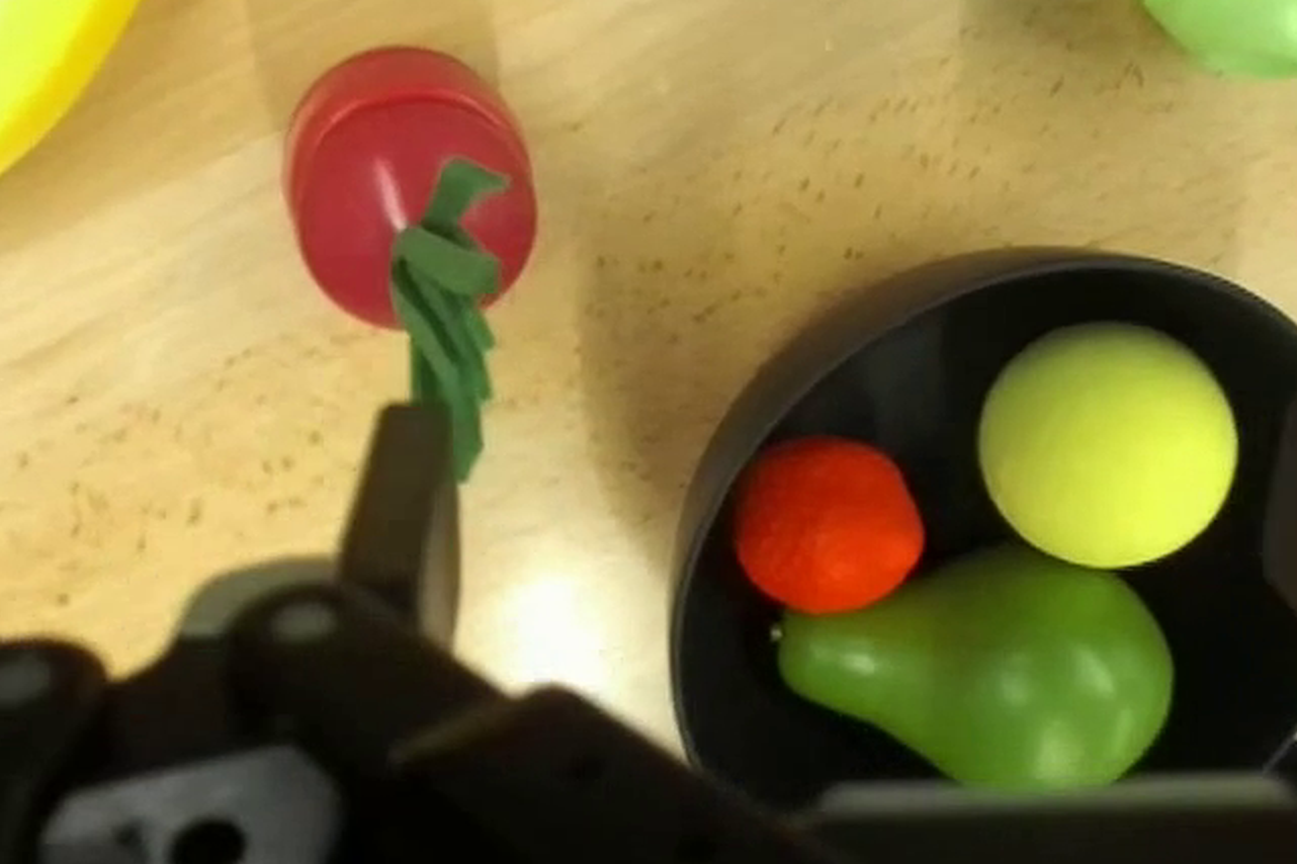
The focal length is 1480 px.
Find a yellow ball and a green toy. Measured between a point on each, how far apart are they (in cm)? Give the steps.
Yellow ball: pixel (1109, 444), depth ≈ 34.1 cm
Green toy: pixel (1002, 662), depth ≈ 35.0 cm
Offset in the image plane ≈ 5.6 cm
Depth offset = 35.0 − 34.1 = 0.9 cm
Total distance = √(offset in the image plane² + depth offset²) = √(5.6² + 0.9²) = 5.7 cm
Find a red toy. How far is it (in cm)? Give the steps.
Position in the image: (832, 535)
Edge pixels: (736, 534), (917, 515)
Size in the image = √((917 − 736)² + (534 − 515)²) = 182 px
Real size ≈ 4.2 cm
Depth = focal length × real size / size in the image = 1480 × 4.2 / 182 = 34.2 cm
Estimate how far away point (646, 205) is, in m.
0.349
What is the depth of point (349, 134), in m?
0.283
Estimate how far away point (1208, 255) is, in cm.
38.5
